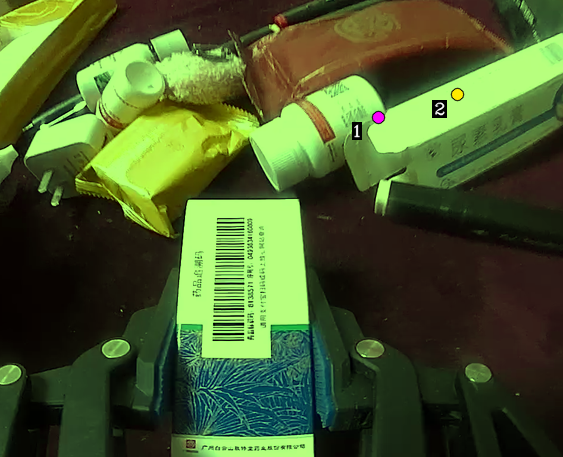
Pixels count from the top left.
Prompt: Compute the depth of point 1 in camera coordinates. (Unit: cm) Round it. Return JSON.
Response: {"answer_cm": 15}

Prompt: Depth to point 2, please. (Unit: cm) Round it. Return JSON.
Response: {"answer_cm": 14}

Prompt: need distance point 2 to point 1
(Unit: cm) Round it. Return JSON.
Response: {"answer_cm": 4}

